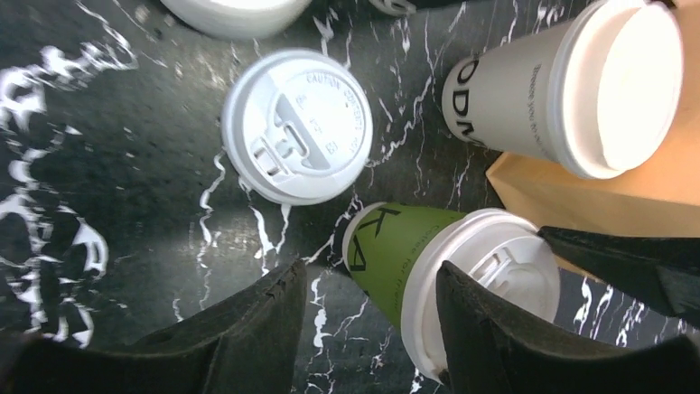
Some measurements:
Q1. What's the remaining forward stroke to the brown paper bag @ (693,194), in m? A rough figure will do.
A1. 0.05 m.

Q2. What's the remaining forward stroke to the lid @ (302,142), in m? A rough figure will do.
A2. 0.09 m.

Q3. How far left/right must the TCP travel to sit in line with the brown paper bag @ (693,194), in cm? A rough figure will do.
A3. Right by 16 cm.

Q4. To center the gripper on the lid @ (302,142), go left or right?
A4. Left.

